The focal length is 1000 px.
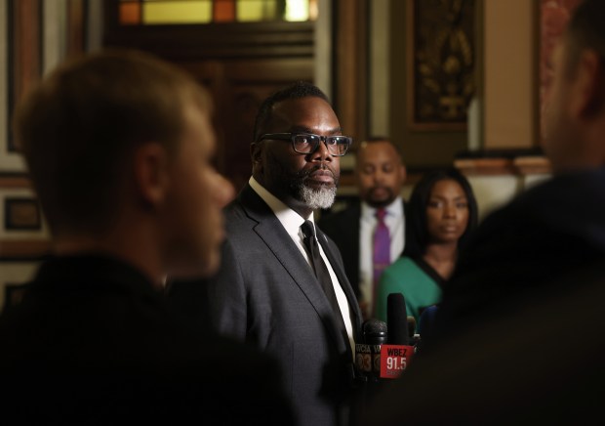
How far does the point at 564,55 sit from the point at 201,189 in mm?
434

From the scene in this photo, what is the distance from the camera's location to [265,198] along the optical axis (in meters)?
2.66

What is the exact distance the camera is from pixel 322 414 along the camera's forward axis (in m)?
2.35

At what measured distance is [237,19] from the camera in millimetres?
7367

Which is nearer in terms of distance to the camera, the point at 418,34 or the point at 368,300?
the point at 368,300

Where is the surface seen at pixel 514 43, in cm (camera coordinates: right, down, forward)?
(96, -77, 454)

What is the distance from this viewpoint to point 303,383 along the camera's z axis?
7.73 ft

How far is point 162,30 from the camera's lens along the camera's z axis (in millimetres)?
7406

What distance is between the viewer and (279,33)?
24.0 ft

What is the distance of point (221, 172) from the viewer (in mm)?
7480

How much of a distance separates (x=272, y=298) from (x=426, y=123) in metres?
4.49

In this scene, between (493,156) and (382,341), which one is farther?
(493,156)

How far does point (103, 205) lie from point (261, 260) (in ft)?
4.52

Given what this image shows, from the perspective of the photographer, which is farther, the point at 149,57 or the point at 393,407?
the point at 149,57

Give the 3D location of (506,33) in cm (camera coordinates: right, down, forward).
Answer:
(93, -81, 455)

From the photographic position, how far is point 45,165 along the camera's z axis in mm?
1105

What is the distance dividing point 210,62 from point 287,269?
5.17m

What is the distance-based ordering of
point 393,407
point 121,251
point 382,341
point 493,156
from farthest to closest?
point 493,156 > point 382,341 > point 121,251 > point 393,407

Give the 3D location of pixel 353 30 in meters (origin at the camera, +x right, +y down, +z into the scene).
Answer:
(0.35, -1.24, 6.82)

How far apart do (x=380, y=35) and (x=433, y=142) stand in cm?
81

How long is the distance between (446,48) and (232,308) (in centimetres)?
465

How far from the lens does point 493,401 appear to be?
2.89 ft

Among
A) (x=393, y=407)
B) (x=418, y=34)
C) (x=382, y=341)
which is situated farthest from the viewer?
(x=418, y=34)
